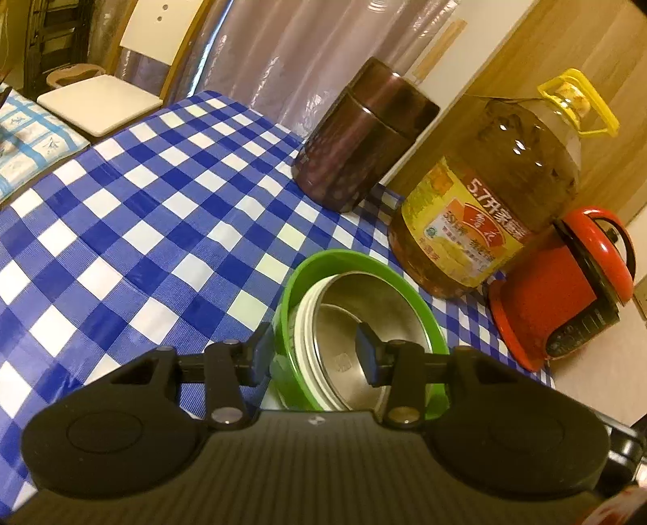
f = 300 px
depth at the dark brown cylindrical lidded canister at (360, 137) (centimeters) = 33.7
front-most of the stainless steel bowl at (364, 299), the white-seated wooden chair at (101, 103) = stainless steel bowl
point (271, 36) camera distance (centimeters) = 105.5
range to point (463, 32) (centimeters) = 51.2
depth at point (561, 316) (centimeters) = 34.1
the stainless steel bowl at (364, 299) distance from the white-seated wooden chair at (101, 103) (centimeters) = 111.8
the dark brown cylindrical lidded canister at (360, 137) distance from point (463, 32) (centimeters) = 52.8
